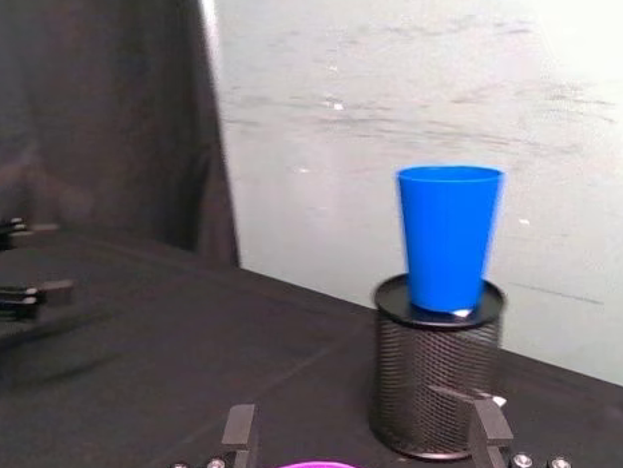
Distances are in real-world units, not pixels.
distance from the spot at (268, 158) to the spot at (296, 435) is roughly 29 in
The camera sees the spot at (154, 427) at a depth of 15 in.
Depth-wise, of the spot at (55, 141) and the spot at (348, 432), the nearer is the spot at (348, 432).
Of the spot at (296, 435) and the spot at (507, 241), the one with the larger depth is the spot at (507, 241).
